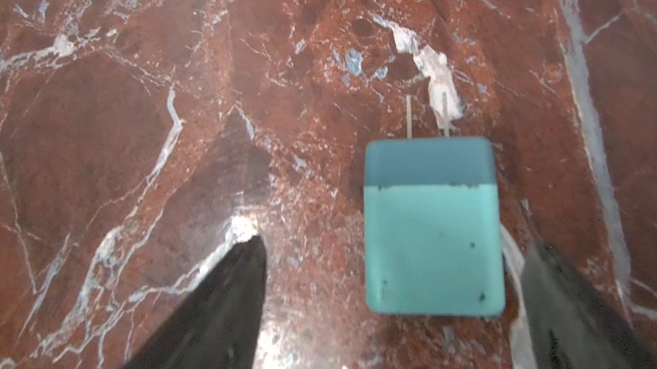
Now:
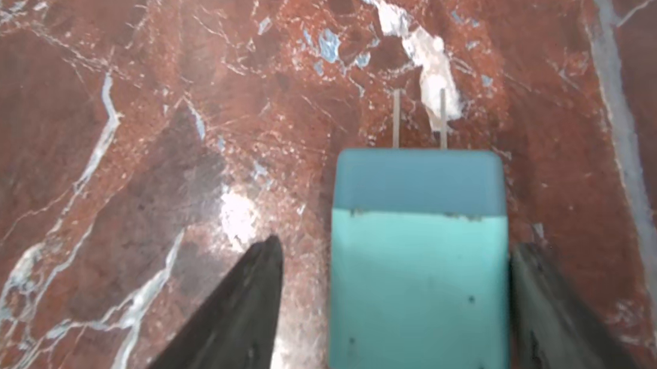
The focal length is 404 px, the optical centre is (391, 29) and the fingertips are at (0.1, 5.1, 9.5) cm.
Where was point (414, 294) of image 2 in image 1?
[429, 244]
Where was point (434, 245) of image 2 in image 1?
[443, 208]
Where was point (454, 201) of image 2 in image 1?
[457, 174]
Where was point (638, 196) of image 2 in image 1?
[602, 176]
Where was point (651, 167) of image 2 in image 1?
[613, 153]
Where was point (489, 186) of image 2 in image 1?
[483, 161]
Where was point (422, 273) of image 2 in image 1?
[435, 229]
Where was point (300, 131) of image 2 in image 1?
[332, 130]
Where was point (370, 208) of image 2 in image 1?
[393, 183]
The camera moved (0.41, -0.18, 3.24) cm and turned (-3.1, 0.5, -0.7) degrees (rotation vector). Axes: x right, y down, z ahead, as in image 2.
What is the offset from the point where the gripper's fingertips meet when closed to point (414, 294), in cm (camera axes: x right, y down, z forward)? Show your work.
Match in image 1: (429, 244)
Lens distortion: small
Corrected for the turn = (429, 244) rotated by (3.1, -0.5, 0.7) degrees = (422, 217)
Disparity in y = 217 - 294 = -77 px
Pixels from centre = 217 - 29 = 188 px
Depth = (focal length × move down - pixels from centre × move ahead) / disparity = (404 × (-0.18) - 188 × 3.24) / (-77) = (-72.72 - 609.12) / (-77) = -681.84 / (-77) = 8.9 cm
Right of the camera ≈ 0.5 cm
Down from the camera ≈ 5.4 cm
Offset = (right, down, depth) - fingertips = (0.5, 5.4, 8.9) - (0.1, 5.1, 9.5) = (0.4, 0.3, -0.6) cm
Between the fingers? yes
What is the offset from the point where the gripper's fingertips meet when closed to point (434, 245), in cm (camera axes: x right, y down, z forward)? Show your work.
Match in image 1: (443, 208)
Lens distortion: small
Corrected for the turn = (443, 208) rotated by (3.1, -0.5, 0.7) degrees = (436, 183)
Disparity in y = 183 - 245 = -62 px
Pixels from centre = 183 - 29 = 154 px
Depth = (focal length × move down - pixels from centre × move ahead) / disparity = (404 × (-0.18) - 154 × 3.24) / (-62) = (-72.72 - 498.96) / (-62) = -571.68 / (-62) = 9.2 cm
Right of the camera ≈ 1.0 cm
Down from the camera ≈ 4.6 cm
Offset = (right, down, depth) - fingertips = (1.0, 4.6, 9.2) - (0.1, 5.1, 9.5) = (0.9, -0.5, -0.3) cm
Between the fingers? yes
